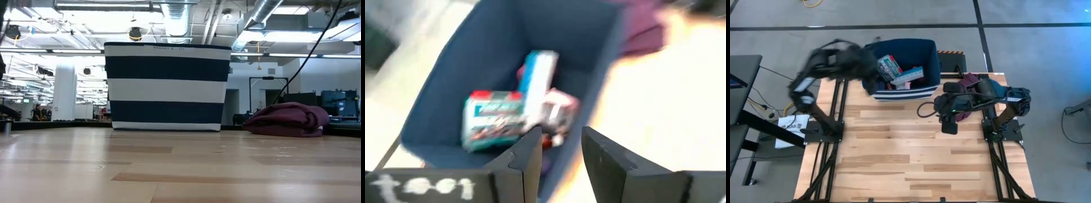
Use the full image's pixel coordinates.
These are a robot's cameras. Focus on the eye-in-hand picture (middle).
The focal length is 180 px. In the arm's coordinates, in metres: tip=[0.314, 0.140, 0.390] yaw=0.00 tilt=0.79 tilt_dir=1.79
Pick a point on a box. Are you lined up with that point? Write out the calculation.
Box: pixel (492, 119)
Where the gripper would land if lowered straight down: (585, 172)
Offset right in the picture: about -0.192 m
Offset up in the picture: about 0.106 m
Picture right, in the arm's axes = (cos(yaw), sin(yaw)) = (cos(0.00), sin(0.00)) = (1.000, 0.000)
Picture up, in the arm's axes = (-sin(yaw), cos(yaw)) = (0.000, 1.000)
Move = offset right * picture right + offset up * picture up = -0.192 * (1.000, 0.000) + 0.106 * (0.000, 1.000) = (-0.192, 0.106) m
Target = tip + move = (0.314, 0.140) + (-0.192, 0.106) = (0.122, 0.246) m
Distance to move = sqrt((-0.192)^2 + 0.106^2) = 0.219 m
Lined up (within 0.02 m)? 0.219 >= 0.02, so no
